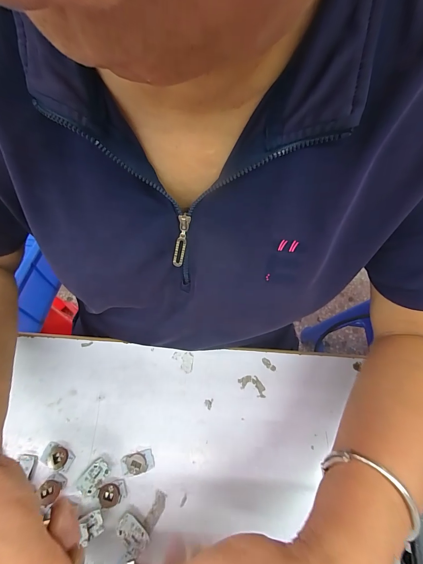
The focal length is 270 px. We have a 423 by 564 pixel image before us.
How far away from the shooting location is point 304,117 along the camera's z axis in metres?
0.150

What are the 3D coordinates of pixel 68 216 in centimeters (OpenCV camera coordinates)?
(-10.6, -4.9, 20.0)

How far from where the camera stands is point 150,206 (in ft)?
0.659

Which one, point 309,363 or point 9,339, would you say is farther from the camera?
point 309,363

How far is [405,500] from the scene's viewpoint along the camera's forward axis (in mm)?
160

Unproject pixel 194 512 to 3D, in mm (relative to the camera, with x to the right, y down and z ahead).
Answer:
(-16, 213, 248)

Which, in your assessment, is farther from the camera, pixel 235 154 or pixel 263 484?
pixel 263 484

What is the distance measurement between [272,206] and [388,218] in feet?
0.243

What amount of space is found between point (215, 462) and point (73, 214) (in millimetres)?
261

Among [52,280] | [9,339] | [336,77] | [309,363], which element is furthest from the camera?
[52,280]

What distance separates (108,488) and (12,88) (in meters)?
0.321

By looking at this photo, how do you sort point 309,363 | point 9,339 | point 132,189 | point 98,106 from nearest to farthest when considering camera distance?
point 98,106 < point 132,189 < point 9,339 < point 309,363

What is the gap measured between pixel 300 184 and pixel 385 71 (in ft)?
0.213

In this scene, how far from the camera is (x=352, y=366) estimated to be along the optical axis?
314 millimetres

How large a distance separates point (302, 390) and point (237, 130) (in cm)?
26.9

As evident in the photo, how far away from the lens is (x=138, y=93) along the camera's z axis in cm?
16.1

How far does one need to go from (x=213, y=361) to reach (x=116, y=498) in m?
0.154

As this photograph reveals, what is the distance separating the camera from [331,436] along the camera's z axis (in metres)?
0.280

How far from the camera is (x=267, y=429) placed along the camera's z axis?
0.281 m

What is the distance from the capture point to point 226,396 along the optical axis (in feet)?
0.964

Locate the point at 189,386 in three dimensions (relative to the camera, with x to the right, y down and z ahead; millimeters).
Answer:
(-24, 115, 296)

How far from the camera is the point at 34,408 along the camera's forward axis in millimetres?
281

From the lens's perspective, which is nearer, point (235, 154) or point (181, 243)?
point (235, 154)
